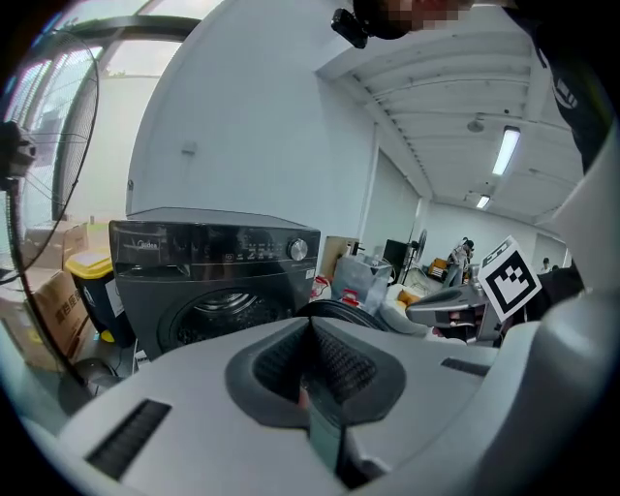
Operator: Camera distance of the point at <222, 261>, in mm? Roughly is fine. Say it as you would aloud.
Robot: three hundred twenty-nine millimetres
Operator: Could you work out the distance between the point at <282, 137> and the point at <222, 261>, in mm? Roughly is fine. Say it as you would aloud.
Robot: one thousand two hundred sixteen millimetres
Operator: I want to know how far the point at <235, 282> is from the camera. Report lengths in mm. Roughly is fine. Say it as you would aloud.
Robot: three hundred sixty-three millimetres
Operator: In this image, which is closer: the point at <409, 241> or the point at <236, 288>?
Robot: the point at <236, 288>
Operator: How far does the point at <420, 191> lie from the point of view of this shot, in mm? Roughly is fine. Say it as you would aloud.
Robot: three thousand six hundred forty-six millimetres
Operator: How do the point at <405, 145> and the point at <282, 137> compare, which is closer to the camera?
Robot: the point at <282, 137>
